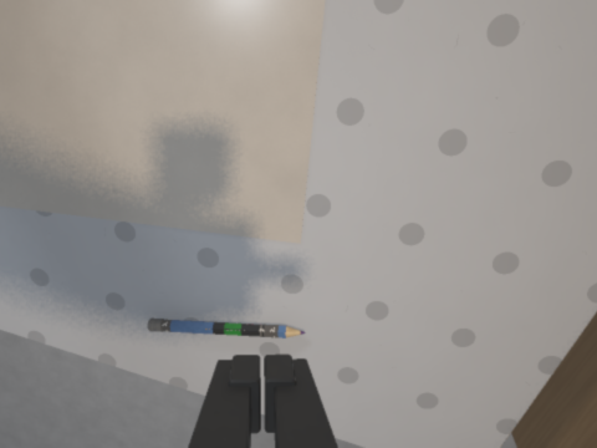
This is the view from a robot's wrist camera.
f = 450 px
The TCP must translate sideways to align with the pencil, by 0.027 metres left.
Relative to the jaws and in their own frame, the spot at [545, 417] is 0.231 metres right, 0.140 metres down and 0.227 metres forward.
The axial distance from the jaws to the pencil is 0.174 metres.
